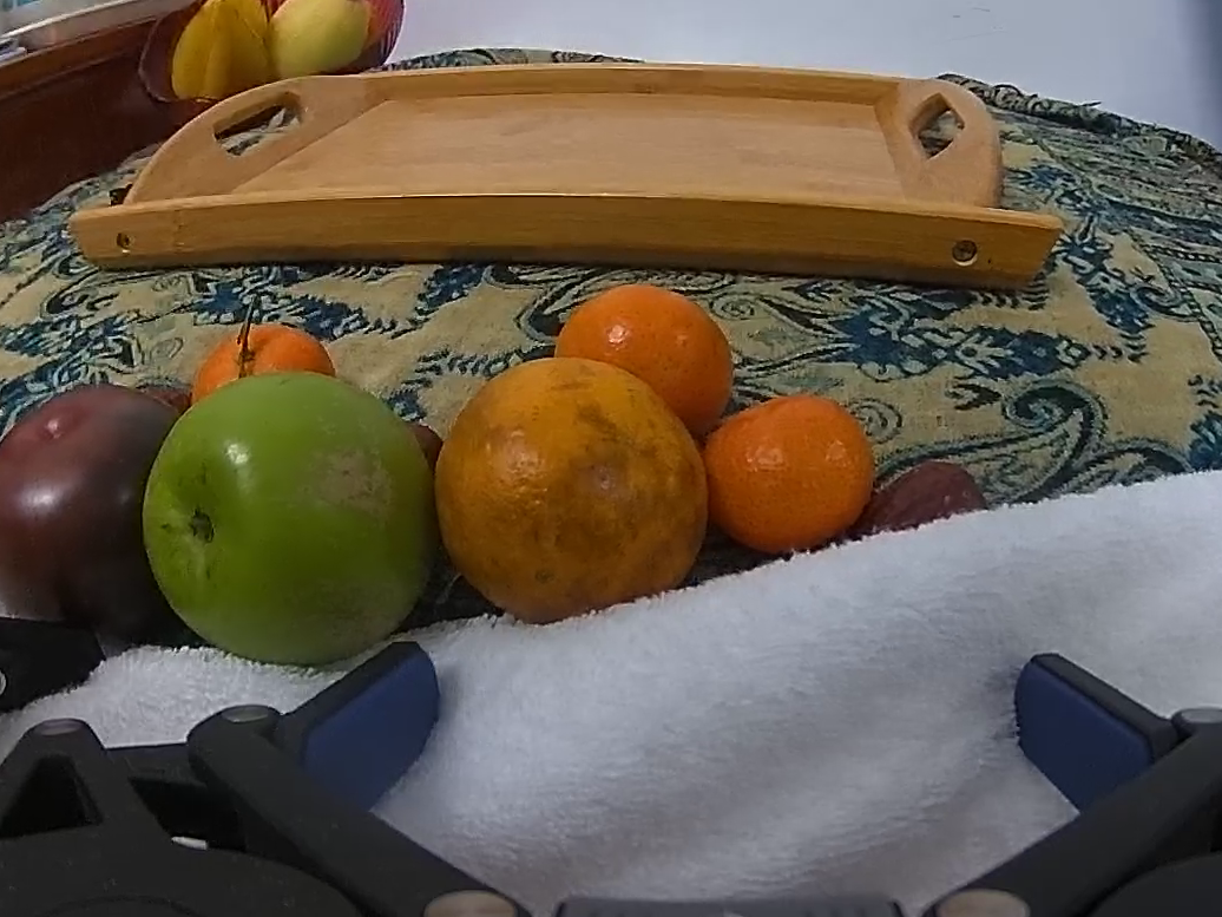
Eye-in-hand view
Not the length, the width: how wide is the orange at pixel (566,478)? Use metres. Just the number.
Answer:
0.049
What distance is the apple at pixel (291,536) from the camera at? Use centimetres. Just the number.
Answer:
13.3
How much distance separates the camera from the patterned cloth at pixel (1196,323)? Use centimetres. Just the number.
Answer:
27.3
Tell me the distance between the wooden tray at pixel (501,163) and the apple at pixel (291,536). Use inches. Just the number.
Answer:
10.4
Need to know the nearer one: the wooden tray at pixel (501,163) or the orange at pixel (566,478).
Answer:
orange
